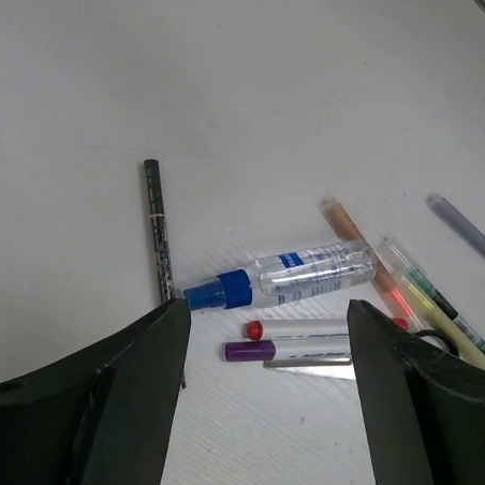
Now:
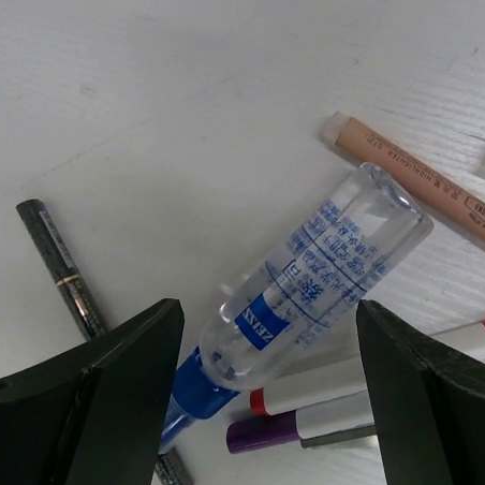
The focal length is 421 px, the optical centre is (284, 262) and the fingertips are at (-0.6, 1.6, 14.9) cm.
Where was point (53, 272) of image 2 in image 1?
[153, 207]
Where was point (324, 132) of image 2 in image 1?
[323, 204]
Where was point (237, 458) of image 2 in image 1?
[221, 369]
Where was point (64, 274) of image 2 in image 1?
[159, 211]
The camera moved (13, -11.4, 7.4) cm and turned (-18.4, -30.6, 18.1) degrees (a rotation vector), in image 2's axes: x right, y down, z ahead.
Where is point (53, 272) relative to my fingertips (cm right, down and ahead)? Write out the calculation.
In image 1: (153, 207)
Lens distortion: small
With the camera's turn undone = (153, 207) rotated by (18.4, 30.6, -18.1) degrees = (346, 72)
Parallax in x = 346 − 53 = 293 px
Pixels from centre = 346 − 284 = 62 px
Depth = (focal length × move right − pixels from centre × move ahead) / parallax = (421 × 13 − 62 × 7.4) / 293 = (5473 − 458.8) / 293 = 5014.2 / 293 = 17.1 cm
Right of the camera = (x − centre x) × depth / focal length = (53 − 284) × 17.1 / 421 = -9.4 cm
Down from the camera = (y − centre y) × depth / focal length = (272 − 262) × 17.1 / 421 = 0.4 cm
From the fingertips = (right, down, depth) − fingertips = (-9.4, 0.4, 17.1) − (-0.6, 1.6, 14.9) = (-8.8, -1.2, 2.2) cm
Between the fingers? no
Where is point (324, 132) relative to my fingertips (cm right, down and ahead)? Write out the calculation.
In image 1: (323, 204)
Lens distortion: small
With the camera's turn undone = (323, 204) rotated by (18.4, 30.6, -18.1) degrees = (552, -36)
Parallax in x = 552 − 324 = 228 px
Pixels from centre = 552 − 284 = 268 px
Depth = (focal length × move right − pixels from centre × move ahead) / parallax = (421 × 13 − 268 × 7.4) / 228 = (5473 − 1983.2) / 228 = 3489.8 / 228 = 15.3 cm
Right of the camera = (x − centre x) × depth / focal length = (324 − 284) × 15.3 / 421 = 1.5 cm
Down from the camera = (y − centre y) × depth / focal length = (132 − 262) × 15.3 / 421 = -4.7 cm
From the fingertips = (right, down, depth) − fingertips = (1.5, -4.7, 15.3) − (-0.6, 1.6, 14.9) = (2.1, -6.3, 0.4) cm
Between the fingers? no
